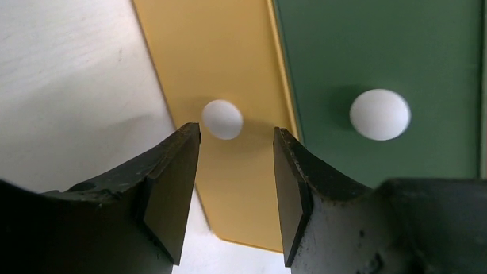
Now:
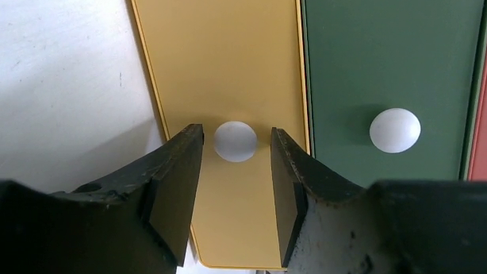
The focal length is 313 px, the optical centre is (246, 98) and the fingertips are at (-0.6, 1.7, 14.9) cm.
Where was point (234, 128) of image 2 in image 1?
[221, 107]
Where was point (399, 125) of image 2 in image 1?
[383, 109]
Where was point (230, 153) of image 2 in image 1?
[219, 131]
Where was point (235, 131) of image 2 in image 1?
[222, 109]
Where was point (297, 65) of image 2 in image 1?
[274, 50]
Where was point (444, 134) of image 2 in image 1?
[442, 120]
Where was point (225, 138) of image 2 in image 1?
[214, 116]
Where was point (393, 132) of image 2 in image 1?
[377, 116]
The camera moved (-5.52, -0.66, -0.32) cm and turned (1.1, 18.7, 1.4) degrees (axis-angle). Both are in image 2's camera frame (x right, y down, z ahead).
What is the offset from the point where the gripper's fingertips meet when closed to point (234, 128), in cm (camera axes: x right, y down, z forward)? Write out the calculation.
Match in image 1: (221, 107)
Lens distortion: small
Without the rotation = (221, 107) rotated by (-1.1, -18.7, -1.4) degrees = (112, 116)
Disparity in x = 112 − 234 = -122 px
Pixels from centre = 112 − 246 = -134 px
Depth = (focal length × move right − pixels from centre × move ahead) / disparity = (313 × (-5.52) − (-134) × (-0.32)) / (-122) = (-1727.76 − 42.88) / (-122) = -1770.64 / (-122) = 14.5 cm
Right of the camera = (x − centre x) × depth / focal length = (234 − 246) × 14.5 / 313 = -0.6 cm
Down from the camera = (y − centre y) × depth / focal length = (128 − 98) × 14.5 / 313 = 1.4 cm
Offset = (right, down, depth) − fingertips = (-0.6, 1.4, 14.5) − (-0.6, 1.7, 14.9) = (0.0, -0.3, -0.4) cm
Would the fingertips close on that exact spot? yes
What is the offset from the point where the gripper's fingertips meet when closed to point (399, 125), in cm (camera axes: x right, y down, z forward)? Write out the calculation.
Match in image 1: (383, 109)
Lens distortion: small
Without the rotation = (383, 109) rotated by (-1.1, -18.7, -1.4) degrees = (273, 112)
Disparity in x = 273 − 399 = -126 px
Pixels from centre = 273 − 246 = 27 px
Depth = (focal length × move right − pixels from centre × move ahead) / disparity = (313 × (-5.52) − 27 × (-0.32)) / (-126) = (-1727.76 − (-8.64)) / (-126) = -1719.12 / (-126) = 13.6 cm
Right of the camera = (x − centre x) × depth / focal length = (399 − 246) × 13.6 / 313 = 6.6 cm
Down from the camera = (y − centre y) × depth / focal length = (125 − 98) × 13.6 / 313 = 1.2 cm
Offset = (right, down, depth) − fingertips = (6.6, 1.2, 13.6) − (-0.6, 1.7, 14.9) = (7.2, -0.5, -1.3) cm
Would the fingertips close on that exact spot? no
